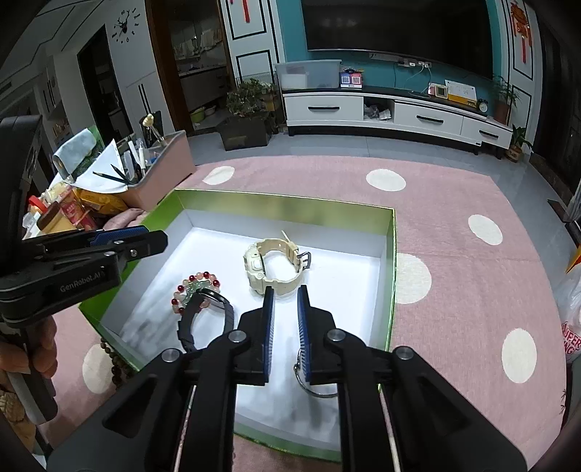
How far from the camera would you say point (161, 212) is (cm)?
about 25.8 cm
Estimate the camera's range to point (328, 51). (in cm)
about 134.6 cm
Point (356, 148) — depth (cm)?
about 143.4 cm
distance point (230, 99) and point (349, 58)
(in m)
about 1.062 m
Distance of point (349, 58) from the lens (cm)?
about 135.0 cm
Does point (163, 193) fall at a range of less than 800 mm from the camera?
yes
